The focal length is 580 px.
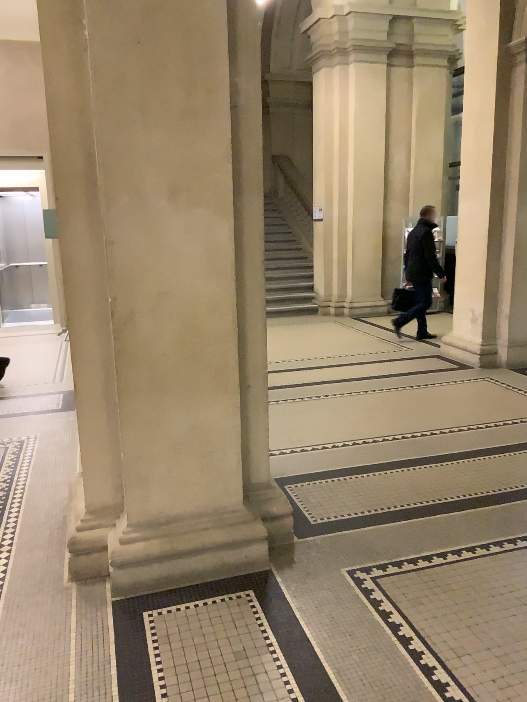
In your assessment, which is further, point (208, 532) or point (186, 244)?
point (208, 532)

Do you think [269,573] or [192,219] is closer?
[192,219]

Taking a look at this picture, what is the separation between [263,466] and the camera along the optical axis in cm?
292

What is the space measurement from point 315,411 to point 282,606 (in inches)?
99.3

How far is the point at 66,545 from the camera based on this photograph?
2.80 m

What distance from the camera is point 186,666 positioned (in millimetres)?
2117

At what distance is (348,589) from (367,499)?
877 millimetres

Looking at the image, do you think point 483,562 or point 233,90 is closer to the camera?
point 233,90

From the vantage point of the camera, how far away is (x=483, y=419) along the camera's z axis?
4.59m

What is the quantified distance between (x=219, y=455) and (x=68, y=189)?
1332 millimetres

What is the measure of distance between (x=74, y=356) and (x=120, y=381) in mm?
255

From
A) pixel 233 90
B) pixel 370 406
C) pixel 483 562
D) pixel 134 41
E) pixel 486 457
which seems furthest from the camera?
pixel 370 406

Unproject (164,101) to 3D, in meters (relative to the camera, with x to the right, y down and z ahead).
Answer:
(-0.39, -0.95, 2.30)

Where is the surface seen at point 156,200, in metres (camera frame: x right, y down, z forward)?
(-0.43, -0.58, 2.37)

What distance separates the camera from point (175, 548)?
8.54ft

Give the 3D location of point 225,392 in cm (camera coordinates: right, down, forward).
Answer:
(-17, 22, 264)

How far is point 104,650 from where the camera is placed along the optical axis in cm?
222

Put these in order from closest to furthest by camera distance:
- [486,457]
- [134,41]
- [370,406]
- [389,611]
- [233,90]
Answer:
[134,41] < [389,611] < [233,90] < [486,457] < [370,406]

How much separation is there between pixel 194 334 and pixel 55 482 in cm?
171

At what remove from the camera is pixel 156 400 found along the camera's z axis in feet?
8.32

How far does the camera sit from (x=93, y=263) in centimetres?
240

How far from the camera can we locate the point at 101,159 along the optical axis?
7.53ft

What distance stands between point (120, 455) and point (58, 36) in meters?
1.75
